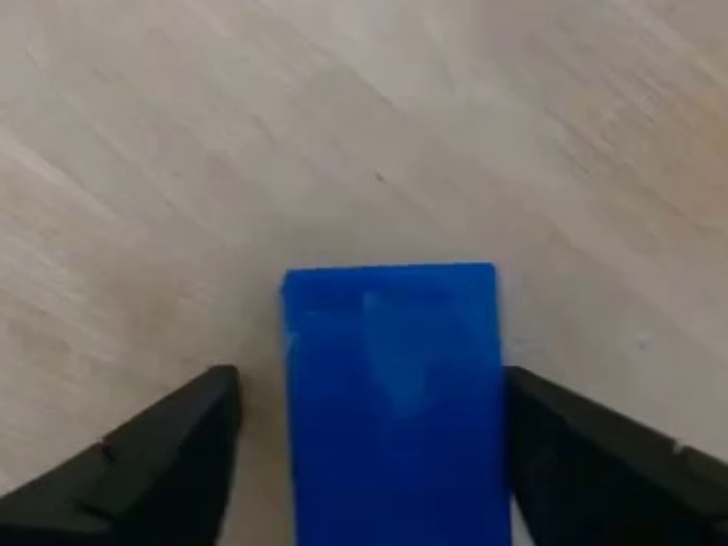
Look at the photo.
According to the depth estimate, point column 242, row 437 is 4.4 inches from the camera.
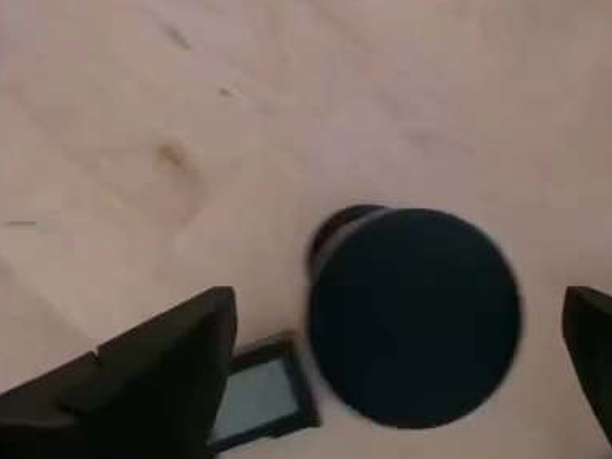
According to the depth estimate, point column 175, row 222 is 8.4 inches from the camera.
